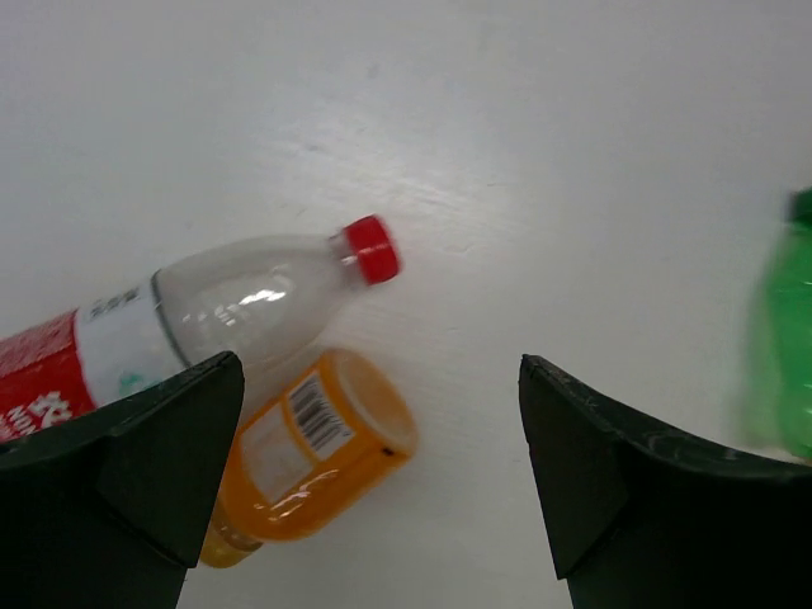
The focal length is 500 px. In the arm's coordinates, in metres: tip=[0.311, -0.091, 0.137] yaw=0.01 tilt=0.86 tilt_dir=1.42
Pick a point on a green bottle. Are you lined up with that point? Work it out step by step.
Green bottle: pixel (779, 396)
Spot straight below the gripper: (345, 330)
Error right in the image ≈ 0.264 m
Error up in the image ≈ -0.042 m
Image right, in the arm's axes = (cos(yaw), sin(yaw)) = (cos(0.01), sin(0.01)) = (1.000, 0.010)
Image up, in the arm's axes = (-sin(yaw), cos(yaw)) = (-0.010, 1.000)
Move = error right × image right + error up × image up = 0.264 × (1.000, 0.010) + (-0.042) × (-0.010, 1.000) = (0.264, -0.039) m
Target = tip + move = (0.311, -0.091) + (0.264, -0.039) = (0.575, -0.130) m
Length of the move = √(0.264² + (-0.039)²) = 0.267 m
Lined up (within 0.02 m)? 0.267 ≥ 0.02, so no
